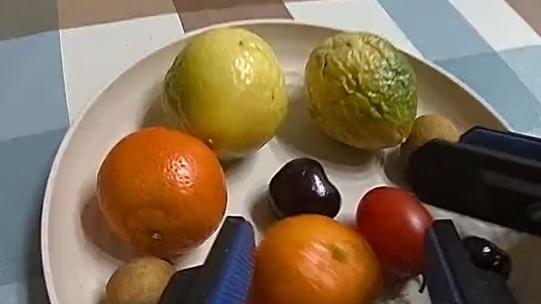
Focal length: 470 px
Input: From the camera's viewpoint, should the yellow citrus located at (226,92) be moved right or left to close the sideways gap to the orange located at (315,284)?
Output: Right
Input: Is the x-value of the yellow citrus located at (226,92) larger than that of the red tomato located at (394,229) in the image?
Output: No
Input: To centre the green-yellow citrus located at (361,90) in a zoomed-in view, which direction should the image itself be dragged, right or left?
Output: Left
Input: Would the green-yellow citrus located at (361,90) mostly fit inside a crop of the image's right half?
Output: Yes
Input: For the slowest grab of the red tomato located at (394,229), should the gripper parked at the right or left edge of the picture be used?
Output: Left
